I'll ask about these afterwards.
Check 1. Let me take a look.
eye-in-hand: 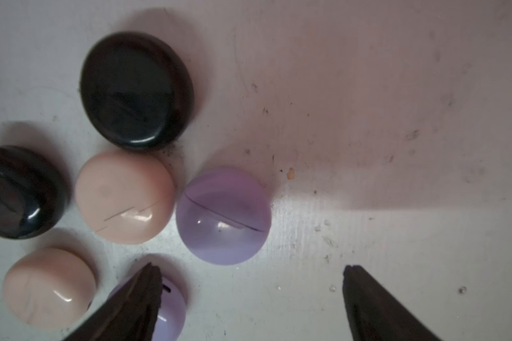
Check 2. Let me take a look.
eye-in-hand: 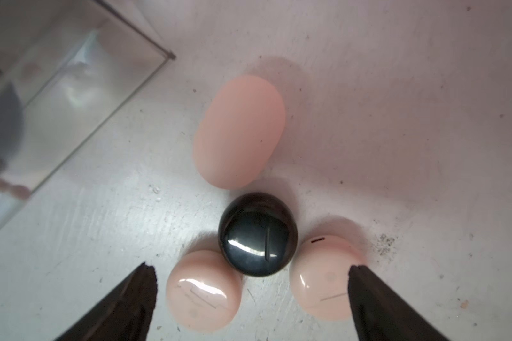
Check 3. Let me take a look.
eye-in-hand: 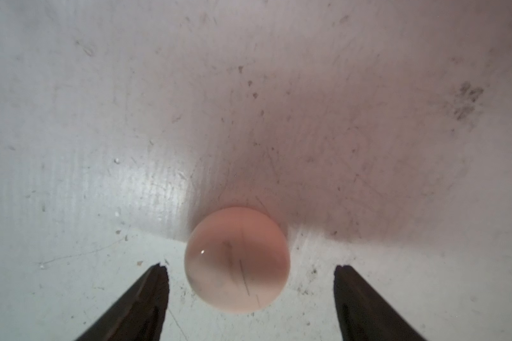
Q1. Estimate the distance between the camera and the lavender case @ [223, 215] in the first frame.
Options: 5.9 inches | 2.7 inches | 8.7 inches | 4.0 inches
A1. 4.0 inches

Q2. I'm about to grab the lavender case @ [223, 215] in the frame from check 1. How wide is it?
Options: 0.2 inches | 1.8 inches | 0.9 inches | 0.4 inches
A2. 1.8 inches

